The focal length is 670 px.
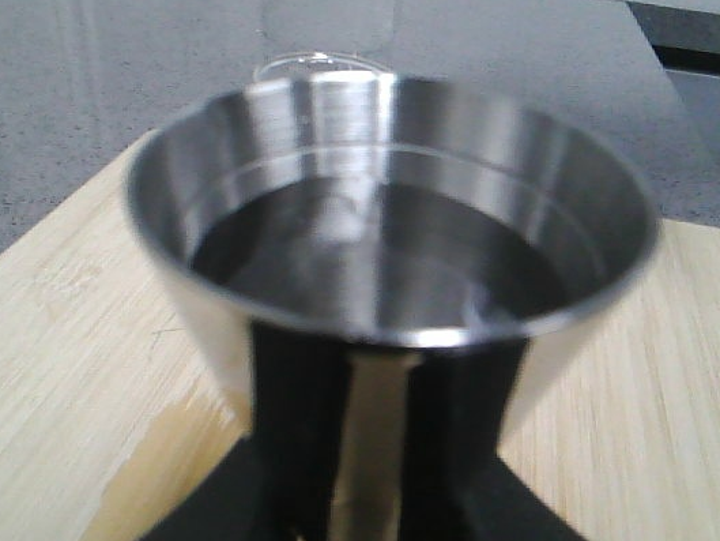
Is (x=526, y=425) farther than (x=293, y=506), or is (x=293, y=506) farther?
(x=526, y=425)

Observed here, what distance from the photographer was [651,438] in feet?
0.62

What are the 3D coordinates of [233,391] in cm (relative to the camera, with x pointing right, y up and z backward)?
(-1.1, -1.1, -6.1)

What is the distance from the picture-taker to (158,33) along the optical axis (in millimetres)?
478

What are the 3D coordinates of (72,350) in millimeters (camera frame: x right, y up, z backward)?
(-84, -23, -199)

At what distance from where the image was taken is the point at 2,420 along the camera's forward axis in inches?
6.97

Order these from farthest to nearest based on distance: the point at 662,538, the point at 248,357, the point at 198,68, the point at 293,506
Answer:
1. the point at 198,68
2. the point at 662,538
3. the point at 293,506
4. the point at 248,357

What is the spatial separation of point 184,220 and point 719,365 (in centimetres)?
19.8

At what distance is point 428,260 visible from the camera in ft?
0.29

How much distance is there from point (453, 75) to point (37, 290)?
329 mm

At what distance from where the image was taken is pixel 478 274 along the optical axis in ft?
0.28

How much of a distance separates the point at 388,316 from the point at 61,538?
10.9 cm

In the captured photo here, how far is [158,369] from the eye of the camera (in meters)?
0.20

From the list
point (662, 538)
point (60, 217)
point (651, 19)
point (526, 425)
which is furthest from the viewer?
point (651, 19)

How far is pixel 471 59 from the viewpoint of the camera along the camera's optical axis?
1.609 ft

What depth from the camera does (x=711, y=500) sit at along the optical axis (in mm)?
175

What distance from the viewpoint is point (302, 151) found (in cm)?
8.2

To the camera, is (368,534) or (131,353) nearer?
(368,534)

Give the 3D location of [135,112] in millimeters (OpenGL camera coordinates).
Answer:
(-125, 88, -371)

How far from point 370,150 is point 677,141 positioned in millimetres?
373

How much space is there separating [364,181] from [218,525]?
0.141 ft

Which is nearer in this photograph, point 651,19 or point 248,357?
point 248,357
